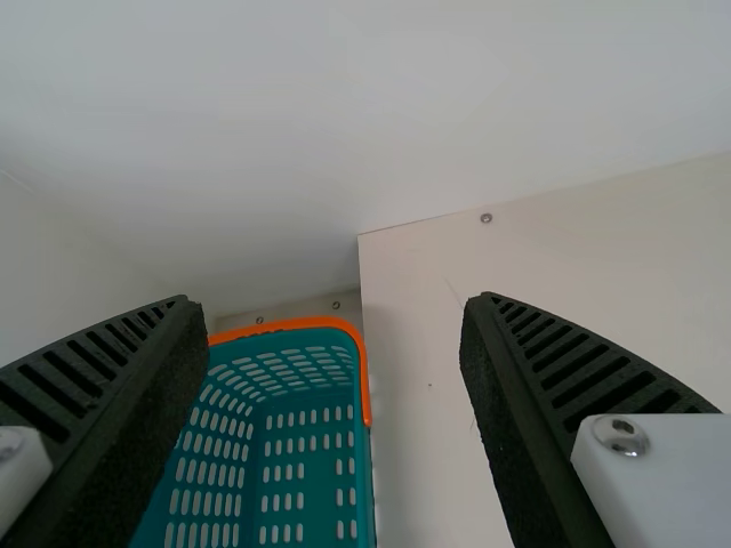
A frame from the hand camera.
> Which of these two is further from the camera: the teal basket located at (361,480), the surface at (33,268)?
The surface at (33,268) sits farther back.
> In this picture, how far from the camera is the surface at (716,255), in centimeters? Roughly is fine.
Its depth is about 47 cm.
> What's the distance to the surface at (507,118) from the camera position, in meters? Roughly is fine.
0.47 m.
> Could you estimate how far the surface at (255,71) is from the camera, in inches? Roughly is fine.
Looks like 16 in.
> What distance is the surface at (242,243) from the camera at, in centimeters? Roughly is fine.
Looks like 63 cm.
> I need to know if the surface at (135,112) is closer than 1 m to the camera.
yes
